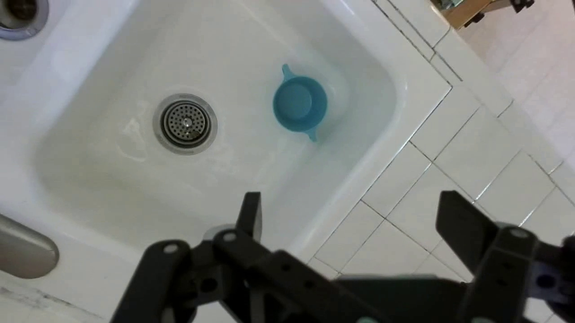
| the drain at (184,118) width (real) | 11.2 cm |
